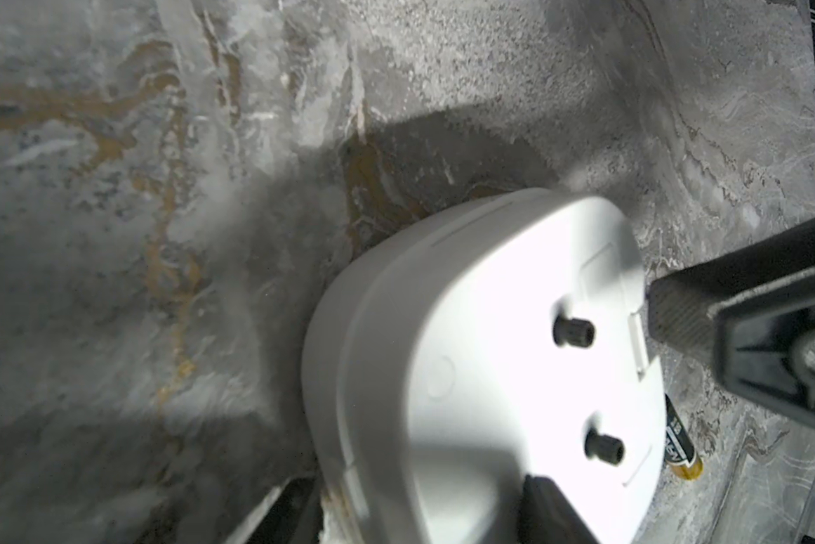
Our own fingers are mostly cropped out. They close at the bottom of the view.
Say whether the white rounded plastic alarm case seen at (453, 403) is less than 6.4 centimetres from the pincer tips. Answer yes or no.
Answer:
Yes.
